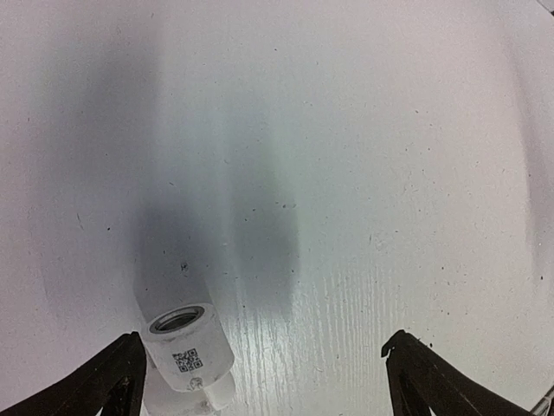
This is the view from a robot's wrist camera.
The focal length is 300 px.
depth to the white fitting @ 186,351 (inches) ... 4
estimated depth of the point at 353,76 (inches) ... 7
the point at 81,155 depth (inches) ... 5
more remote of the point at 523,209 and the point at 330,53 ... point at 523,209
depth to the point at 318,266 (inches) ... 6
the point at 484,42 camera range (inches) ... 9
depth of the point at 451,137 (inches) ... 8
